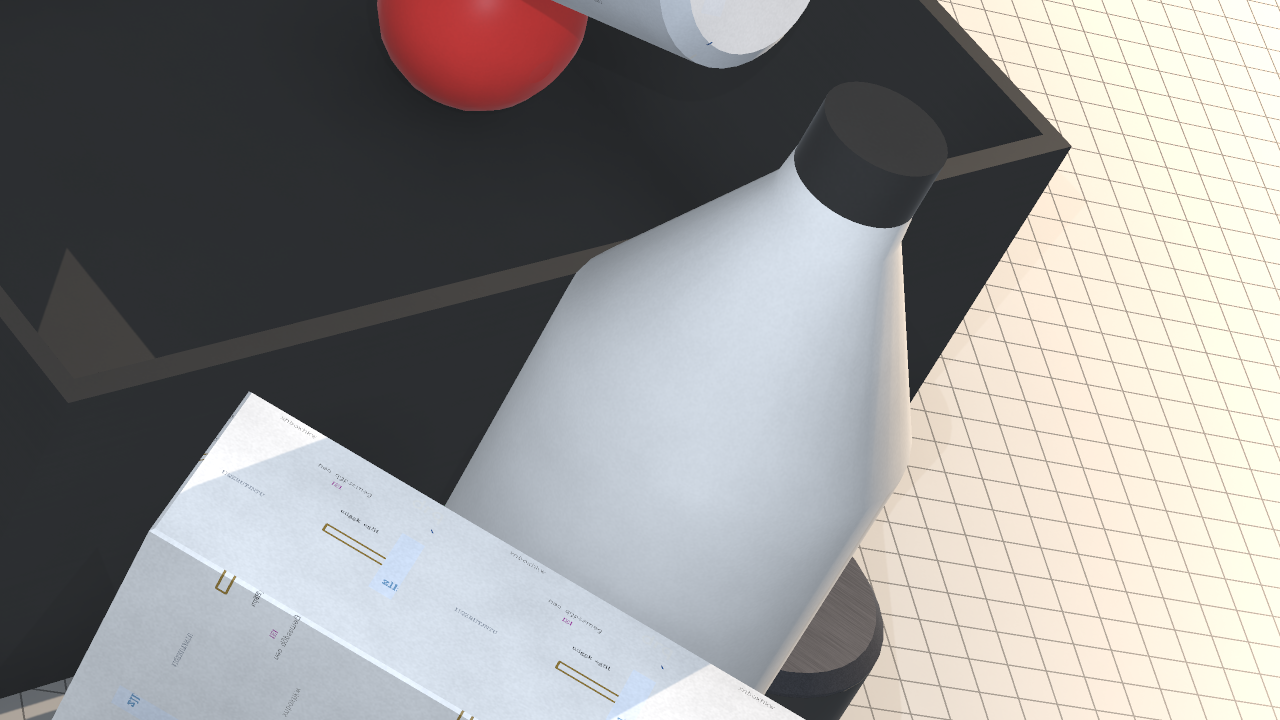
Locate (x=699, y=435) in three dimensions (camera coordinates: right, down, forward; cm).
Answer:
(1.3, 1.7, 116.6)

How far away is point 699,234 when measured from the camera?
46.26 inches

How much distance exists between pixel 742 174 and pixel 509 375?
22.8 cm

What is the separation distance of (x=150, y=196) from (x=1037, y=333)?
30.6 centimetres

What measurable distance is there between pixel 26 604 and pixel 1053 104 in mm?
548

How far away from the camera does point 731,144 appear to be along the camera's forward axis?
1626 millimetres

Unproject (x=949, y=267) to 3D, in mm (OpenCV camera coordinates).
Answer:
(91, -27, 1547)

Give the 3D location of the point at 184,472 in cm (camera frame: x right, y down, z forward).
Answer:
(-11.6, 2.9, 133.9)

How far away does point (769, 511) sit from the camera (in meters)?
1.17

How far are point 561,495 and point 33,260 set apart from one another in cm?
34.7

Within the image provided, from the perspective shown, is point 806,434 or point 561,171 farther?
point 561,171

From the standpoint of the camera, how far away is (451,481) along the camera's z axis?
1441 millimetres

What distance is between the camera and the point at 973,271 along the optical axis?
5.117 ft

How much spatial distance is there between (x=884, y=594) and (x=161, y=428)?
0.31m

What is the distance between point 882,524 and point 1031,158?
124mm

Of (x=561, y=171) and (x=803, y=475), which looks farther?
(x=561, y=171)

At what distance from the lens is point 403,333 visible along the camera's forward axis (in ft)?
4.46

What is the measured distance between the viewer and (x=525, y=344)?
1.41m

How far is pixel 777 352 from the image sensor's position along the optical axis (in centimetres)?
116.3

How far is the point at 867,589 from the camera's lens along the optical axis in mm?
1368

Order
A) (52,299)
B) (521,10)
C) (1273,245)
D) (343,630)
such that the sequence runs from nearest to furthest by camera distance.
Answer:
1. (343,630)
2. (52,299)
3. (521,10)
4. (1273,245)

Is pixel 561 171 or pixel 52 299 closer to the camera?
pixel 52 299

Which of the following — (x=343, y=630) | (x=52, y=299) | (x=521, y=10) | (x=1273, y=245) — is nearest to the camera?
(x=343, y=630)
